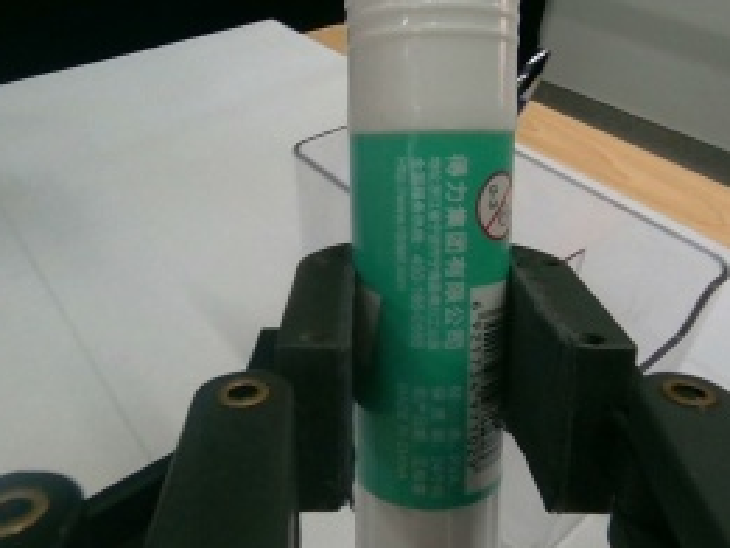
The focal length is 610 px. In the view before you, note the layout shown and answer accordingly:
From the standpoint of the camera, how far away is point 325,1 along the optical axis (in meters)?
1.22

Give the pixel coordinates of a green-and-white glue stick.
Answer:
(432, 250)

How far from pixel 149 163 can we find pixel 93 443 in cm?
21.2

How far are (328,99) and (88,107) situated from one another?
17.9 centimetres

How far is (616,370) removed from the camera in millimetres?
69

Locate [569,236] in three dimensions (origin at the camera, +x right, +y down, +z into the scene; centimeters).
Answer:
(6.7, -1.3, 20.0)

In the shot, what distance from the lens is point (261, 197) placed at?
36.5cm

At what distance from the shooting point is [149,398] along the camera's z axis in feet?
0.82

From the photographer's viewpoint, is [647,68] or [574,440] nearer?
[574,440]

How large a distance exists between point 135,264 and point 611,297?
9.16 inches

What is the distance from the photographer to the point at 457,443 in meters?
0.09

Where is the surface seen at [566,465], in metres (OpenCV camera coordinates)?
(0.024, 0.023, 0.072)

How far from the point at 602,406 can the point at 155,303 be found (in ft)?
0.85

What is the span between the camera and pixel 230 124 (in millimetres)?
433

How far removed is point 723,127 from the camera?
4.926ft

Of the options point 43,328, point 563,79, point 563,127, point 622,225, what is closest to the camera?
point 622,225

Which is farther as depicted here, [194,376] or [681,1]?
[681,1]

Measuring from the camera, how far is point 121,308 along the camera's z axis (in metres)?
0.29
